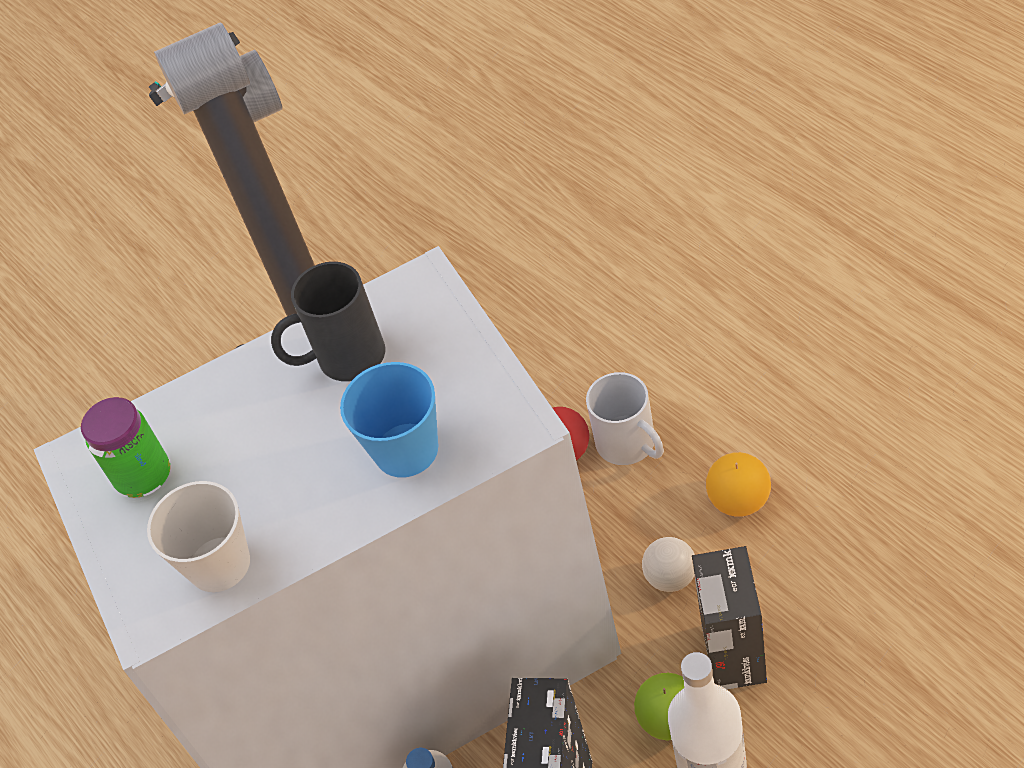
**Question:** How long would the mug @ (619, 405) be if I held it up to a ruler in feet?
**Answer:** 0.4

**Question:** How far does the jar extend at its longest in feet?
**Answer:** 0.3

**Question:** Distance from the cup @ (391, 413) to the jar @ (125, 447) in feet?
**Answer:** 0.8

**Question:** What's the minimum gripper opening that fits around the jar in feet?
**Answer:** 0.2

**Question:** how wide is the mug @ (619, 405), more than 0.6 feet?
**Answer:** Nope

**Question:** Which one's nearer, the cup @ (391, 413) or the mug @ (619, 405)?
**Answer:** cup

